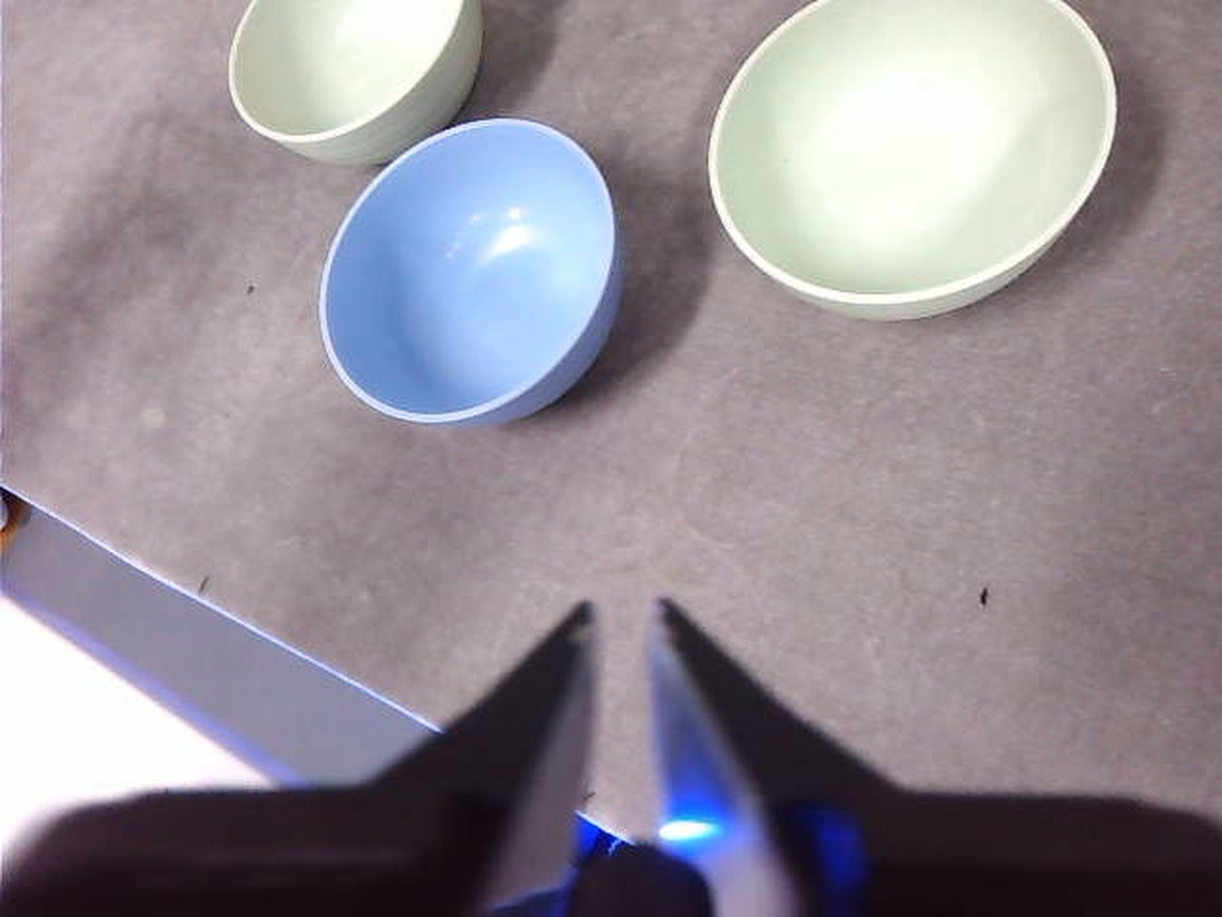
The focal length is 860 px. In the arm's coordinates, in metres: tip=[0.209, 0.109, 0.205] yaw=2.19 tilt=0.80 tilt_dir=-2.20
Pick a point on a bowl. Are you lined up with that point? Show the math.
Bowl: pixel (905, 148)
Going straight down, the gripper lands at: (792, 726)
Error right in the picture ≈ 0.064 m
Error up in the picture ≈ 0.227 m
Picture right, in the arm's axes = (cos(yaw), sin(yaw)) = (cos(2.19), sin(2.19)) = (-0.580, 0.814)
Picture up, in the arm's axes = (-sin(yaw), cos(yaw)) = (-0.814, -0.580)
Move = error right * picture right + error up * picture up = 0.064 * (-0.580, 0.814) + 0.227 * (-0.814, -0.580) = (-0.222, -0.080) m
New position = tip + move = (0.209, 0.109) + (-0.222, -0.080) = (-0.013, 0.029) m
Length of the move = sqrt((-0.222)^2 + (-0.080)^2) = 0.236 m
Lined up (within 0.02 m)? 0.236 >= 0.02, so no
